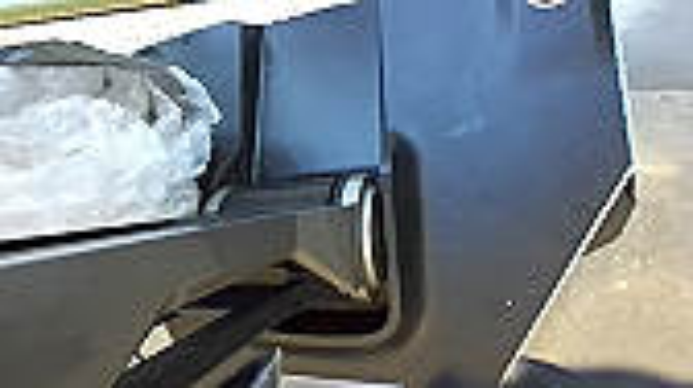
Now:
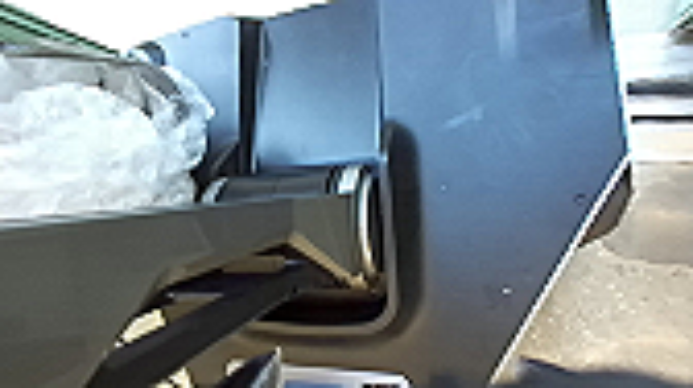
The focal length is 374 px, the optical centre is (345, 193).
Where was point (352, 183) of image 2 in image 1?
[356, 195]
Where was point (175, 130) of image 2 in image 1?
[179, 137]
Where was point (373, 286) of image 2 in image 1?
[375, 298]
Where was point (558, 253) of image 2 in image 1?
[560, 269]
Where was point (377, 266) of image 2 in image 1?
[380, 278]
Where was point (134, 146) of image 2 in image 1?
[140, 158]
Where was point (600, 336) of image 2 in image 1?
[599, 344]
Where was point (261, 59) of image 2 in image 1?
[262, 66]
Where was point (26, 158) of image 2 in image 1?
[34, 172]
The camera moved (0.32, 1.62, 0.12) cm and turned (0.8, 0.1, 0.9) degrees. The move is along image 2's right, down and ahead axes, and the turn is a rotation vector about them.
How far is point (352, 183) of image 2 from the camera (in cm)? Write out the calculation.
In image 1: (356, 195)
Lens distortion: small
Without the rotation = (356, 195) rotated by (-0.8, -0.1, -0.9) degrees = (355, 200)
Shift in y = 200 - 183 = 17 px
Pixels from centre = 200 - 193 = 7 px
Depth = (focal length * move down - pixels from centre * move ahead) / shift = (374 * 1.62 - 7 * 0.12) / 17 = (605.88 - 0.84) / 17 = 605.04 / 17 = 35.6 cm
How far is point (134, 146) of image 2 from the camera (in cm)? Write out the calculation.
In image 1: (140, 158)
Lens distortion: small
Without the rotation = (140, 158) rotated by (-0.8, -0.1, -0.9) degrees = (139, 166)
Shift in y = 166 - 146 = 20 px
Pixels from centre = 166 - 193 = -27 px
Depth = (focal length * move down - pixels from centre * move ahead) / shift = (374 * 1.62 - (-27) * 0.12) / 20 = (605.88 - (-3.24)) / 20 = 609.12 / 20 = 30.5 cm
